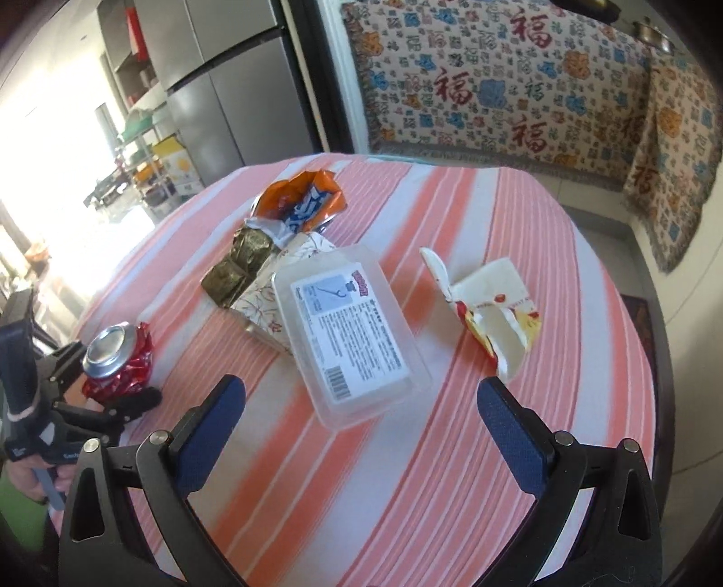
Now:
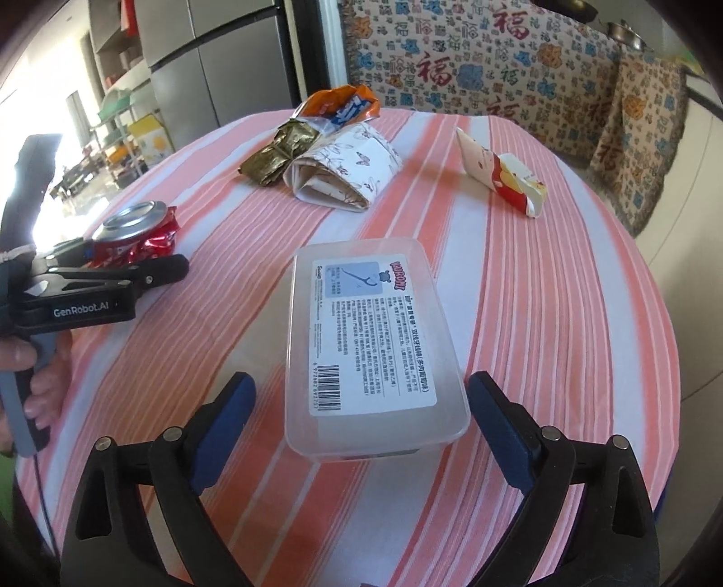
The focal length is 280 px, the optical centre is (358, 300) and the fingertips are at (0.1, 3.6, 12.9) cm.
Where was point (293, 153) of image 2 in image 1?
[248, 268]
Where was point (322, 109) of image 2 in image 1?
[281, 203]
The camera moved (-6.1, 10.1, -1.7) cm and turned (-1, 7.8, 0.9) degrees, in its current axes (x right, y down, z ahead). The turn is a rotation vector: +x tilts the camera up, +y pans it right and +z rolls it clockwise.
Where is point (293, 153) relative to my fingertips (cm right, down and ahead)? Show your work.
Match in image 1: (248, 268)
Lens distortion: too large to triangulate
Depth ≈ 21.8 cm
Right of the camera ≈ -5.7 cm
Down from the camera ≈ -13.0 cm
Offset = (right, down, depth) - fingertips = (-5.7, -13.0, 21.8) - (0.1, 3.6, 12.9) = (-5.8, -16.6, 8.9) cm
Between the fingers? no
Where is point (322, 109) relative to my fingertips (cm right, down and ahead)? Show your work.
Match in image 1: (281, 203)
Lens distortion: significant, but it mostly cancels in the depth
Corrected for the turn = (281, 203) rotated by (1, -7.8, -0.9) degrees = (236, 194)
Disparity in x = 236 - 322 = -86 px
Pixels from centre = 236 - 358 = -122 px
Depth = (focal length × move right - pixels from centre × move ahead) / disparity = (280 × (-6.1) - (-122) × (-1.7)) / (-86) = (-1708 - 207.4) / (-86) = -1915.4 / (-86) = 22.3 cm
Right of the camera ≈ -3.4 cm
Down from the camera ≈ -18.4 cm
Offset = (right, down, depth) - fingertips = (-3.4, -18.4, 22.3) - (0.1, 3.6, 12.9) = (-3.5, -22.0, 9.4) cm
Between the fingers? no
